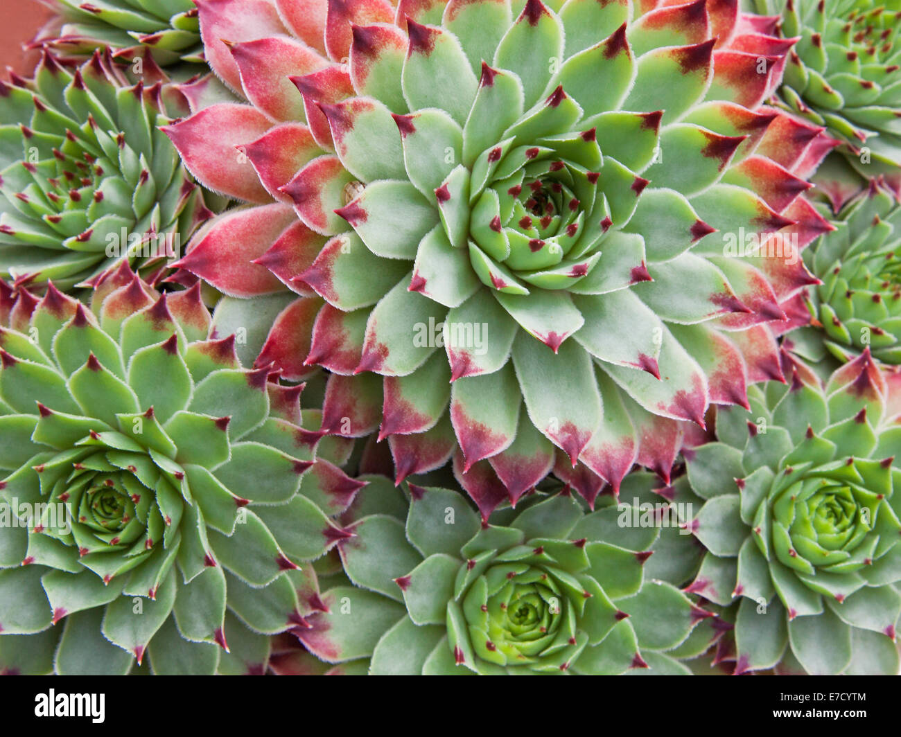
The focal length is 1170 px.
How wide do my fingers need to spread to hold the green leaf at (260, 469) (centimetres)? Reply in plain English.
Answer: About 0.9 centimetres.
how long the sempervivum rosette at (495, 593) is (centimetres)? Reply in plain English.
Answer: About 6.5 centimetres.
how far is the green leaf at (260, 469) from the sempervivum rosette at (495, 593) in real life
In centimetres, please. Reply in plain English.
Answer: About 4.6 centimetres, straight-line.
